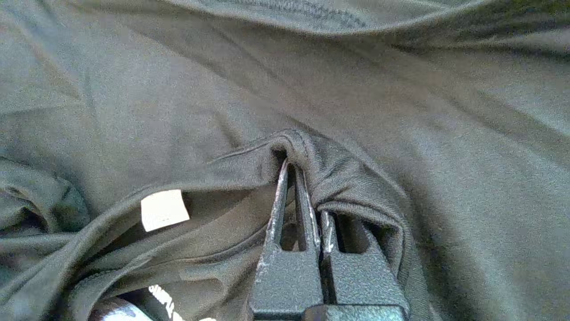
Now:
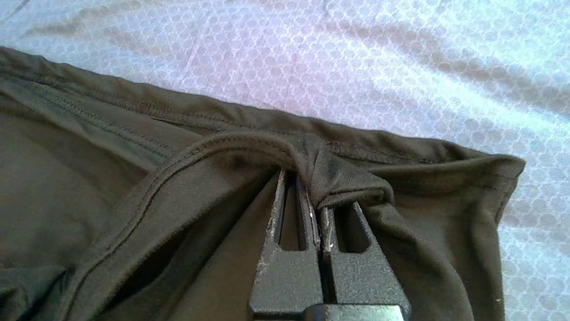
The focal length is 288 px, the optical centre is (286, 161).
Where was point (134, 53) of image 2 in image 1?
out of view
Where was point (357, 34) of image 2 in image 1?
out of view
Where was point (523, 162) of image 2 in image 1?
out of view
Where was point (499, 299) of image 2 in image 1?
out of view
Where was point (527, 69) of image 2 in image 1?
out of view
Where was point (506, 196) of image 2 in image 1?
out of view
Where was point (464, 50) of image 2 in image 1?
out of view
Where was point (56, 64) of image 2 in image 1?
out of view
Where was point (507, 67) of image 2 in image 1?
out of view
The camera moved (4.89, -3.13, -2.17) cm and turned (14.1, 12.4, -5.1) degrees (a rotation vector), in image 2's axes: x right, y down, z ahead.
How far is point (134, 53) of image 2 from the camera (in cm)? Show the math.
In image 1: out of view, so can't triangulate
Estimated depth ≈ 18.5 cm
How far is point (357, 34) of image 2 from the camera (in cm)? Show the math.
In image 1: out of view, so can't triangulate
Estimated depth ≈ 16.6 cm
